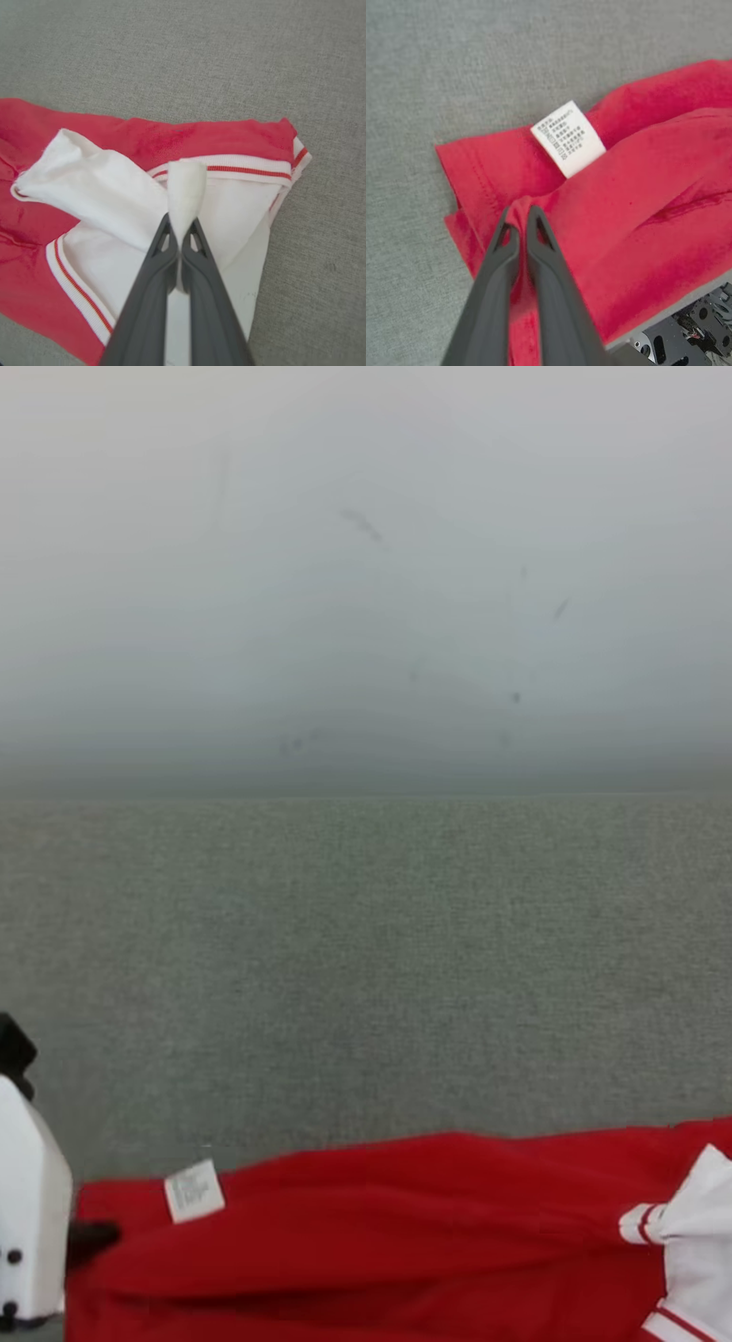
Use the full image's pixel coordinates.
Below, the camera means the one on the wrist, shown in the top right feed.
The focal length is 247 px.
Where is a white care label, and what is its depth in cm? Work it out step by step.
Position in the image: (568, 137)
Edge pixels: (548, 154), (590, 123)
Apparent size = sqrt((590 - 548)^2 + (154 - 123)^2) = 52 px
Real size: about 3.1 cm
Depth = focal length * real size / apparent size = 247 * 3.1 / 52 = 14.7 cm
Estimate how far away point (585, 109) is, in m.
0.152
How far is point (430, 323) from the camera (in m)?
0.134
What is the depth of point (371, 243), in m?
0.126
